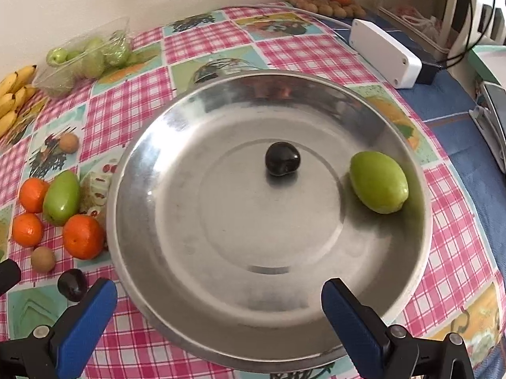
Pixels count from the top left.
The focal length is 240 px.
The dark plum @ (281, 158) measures 28mm across.
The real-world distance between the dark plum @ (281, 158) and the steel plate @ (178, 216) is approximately 90mm.
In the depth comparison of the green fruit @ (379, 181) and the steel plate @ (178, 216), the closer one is the green fruit.
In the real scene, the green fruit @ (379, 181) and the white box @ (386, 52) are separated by 210mm, point to point.
